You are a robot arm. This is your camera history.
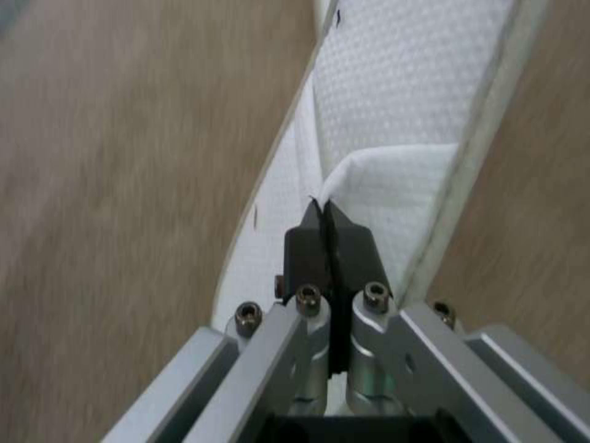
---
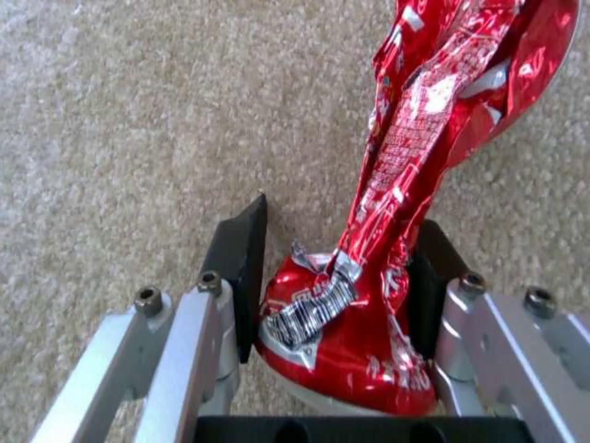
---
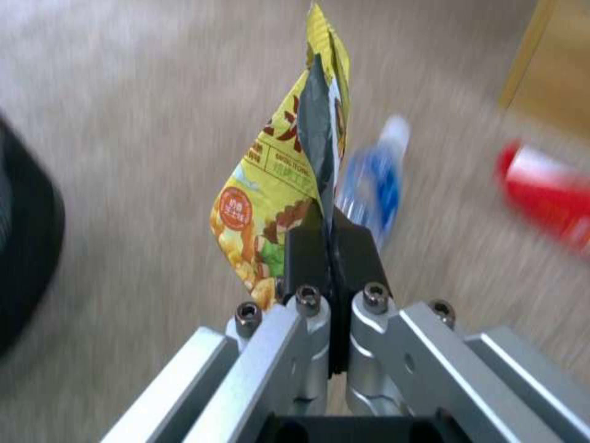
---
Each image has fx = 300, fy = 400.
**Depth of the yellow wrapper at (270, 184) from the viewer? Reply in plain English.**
The camera is 14.4 cm from the yellow wrapper at (270, 184).

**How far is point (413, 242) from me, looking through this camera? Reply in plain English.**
Point (413, 242) sits about 30.1 cm away.

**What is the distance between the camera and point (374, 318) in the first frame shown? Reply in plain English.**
Somewhere near 9.0 cm.

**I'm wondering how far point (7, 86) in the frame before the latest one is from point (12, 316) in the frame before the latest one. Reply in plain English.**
Looks like 9.4 cm.

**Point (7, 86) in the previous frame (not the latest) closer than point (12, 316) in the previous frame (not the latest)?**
Nope

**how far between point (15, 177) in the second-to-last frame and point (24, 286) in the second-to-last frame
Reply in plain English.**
About 4.3 cm.

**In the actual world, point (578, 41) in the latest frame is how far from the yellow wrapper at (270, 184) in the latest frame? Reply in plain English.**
I'd say 37.8 cm.

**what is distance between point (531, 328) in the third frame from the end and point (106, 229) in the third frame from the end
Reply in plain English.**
37.3 cm or so.

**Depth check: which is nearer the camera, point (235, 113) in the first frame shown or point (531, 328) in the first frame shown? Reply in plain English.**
Point (531, 328) in the first frame shown is nearer the lens.

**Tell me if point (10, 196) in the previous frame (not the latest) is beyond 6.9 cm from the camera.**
Yep

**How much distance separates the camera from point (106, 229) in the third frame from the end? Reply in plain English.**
Depth: 31.1 cm.

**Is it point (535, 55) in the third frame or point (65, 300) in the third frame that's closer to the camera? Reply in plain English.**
point (65, 300) in the third frame

